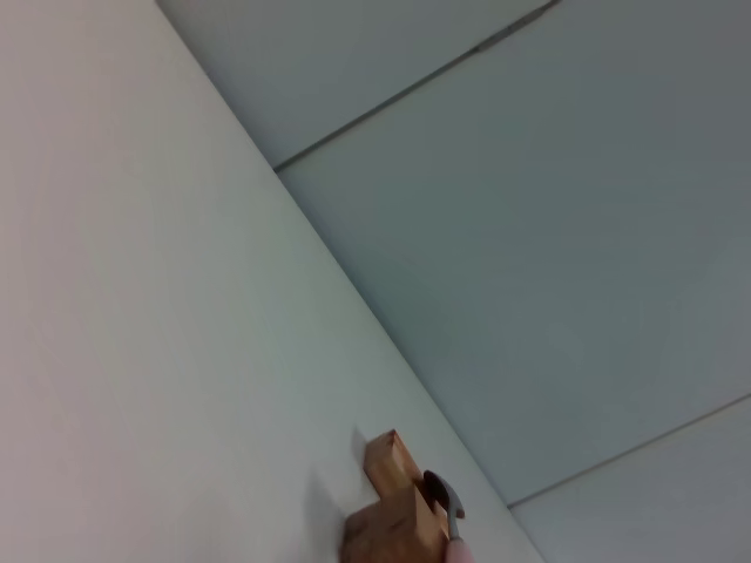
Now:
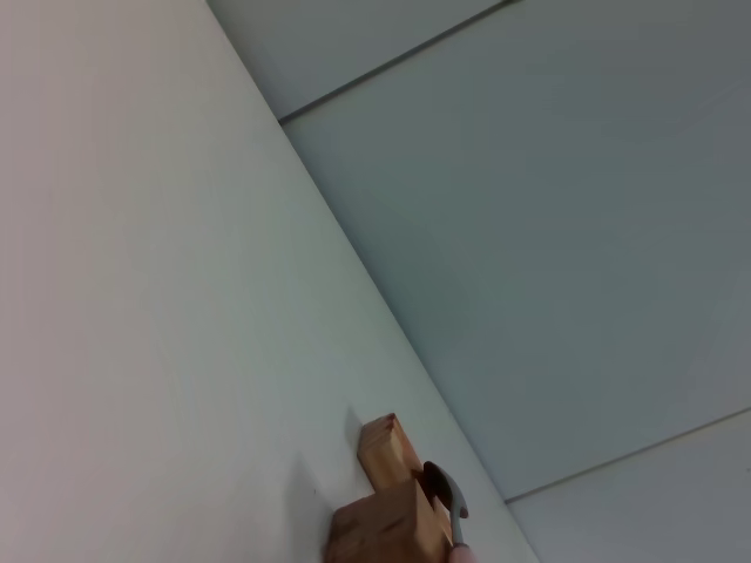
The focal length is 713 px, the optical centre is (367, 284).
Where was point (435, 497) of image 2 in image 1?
[436, 502]
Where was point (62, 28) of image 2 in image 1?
[97, 127]
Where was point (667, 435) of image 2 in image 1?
[655, 433]
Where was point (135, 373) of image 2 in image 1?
[181, 412]
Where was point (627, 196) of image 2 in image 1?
[598, 215]
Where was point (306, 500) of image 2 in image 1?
[322, 508]
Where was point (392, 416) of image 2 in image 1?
[393, 433]
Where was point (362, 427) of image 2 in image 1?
[366, 444]
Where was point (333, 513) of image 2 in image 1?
[346, 519]
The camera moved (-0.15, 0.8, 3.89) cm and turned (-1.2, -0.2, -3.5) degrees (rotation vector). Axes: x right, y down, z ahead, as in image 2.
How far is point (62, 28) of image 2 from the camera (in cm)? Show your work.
Same point in image 1: (97, 127)
Lens distortion: small
Corrected for the turn = (97, 127) rotated by (1.2, 0.2, 3.5) degrees = (109, 95)
Shift in y = 95 - 28 = 67 px
Pixels from centre = 95 - 284 = -189 px
Depth = (focal length * move down - pixels from centre * move ahead) / shift = (713 * 0.8 - (-189) * 3.89) / 67 = (570.4 - (-735.21)) / 67 = 1305.61 / 67 = 19.5 cm
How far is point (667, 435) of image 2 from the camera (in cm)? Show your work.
Same point in image 1: (655, 433)
Lens distortion: small
Corrected for the turn = (655, 433) rotated by (1.2, 0.2, 3.5) degrees = (647, 435)
Shift in x = 647 - 667 = -20 px
Pixels from centre = 647 - 367 = 280 px
Depth = (focal length * move right - pixels from centre * move ahead) / shift = (713 * (-0.15) - 280 * 3.89) / (-20) = (-106.95 - 1089.2) / (-20) = -1196.15 / (-20) = 59.8 cm
